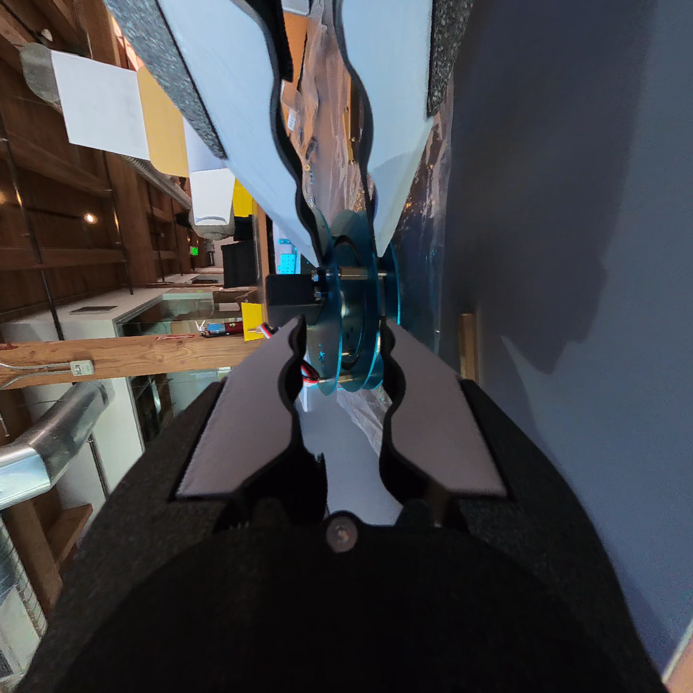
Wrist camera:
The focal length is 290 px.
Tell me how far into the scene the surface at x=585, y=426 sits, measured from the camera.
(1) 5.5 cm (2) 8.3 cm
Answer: (2) 8.3 cm
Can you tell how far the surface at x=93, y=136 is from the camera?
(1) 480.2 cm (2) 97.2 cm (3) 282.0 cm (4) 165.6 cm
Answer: (2) 97.2 cm
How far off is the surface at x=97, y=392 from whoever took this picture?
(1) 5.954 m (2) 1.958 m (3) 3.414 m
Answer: (3) 3.414 m
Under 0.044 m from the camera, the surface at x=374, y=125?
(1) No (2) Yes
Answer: (1) No
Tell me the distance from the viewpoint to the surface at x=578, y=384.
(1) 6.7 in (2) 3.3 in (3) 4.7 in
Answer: (2) 3.3 in
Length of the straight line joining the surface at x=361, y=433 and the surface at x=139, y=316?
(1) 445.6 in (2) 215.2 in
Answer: (2) 215.2 in
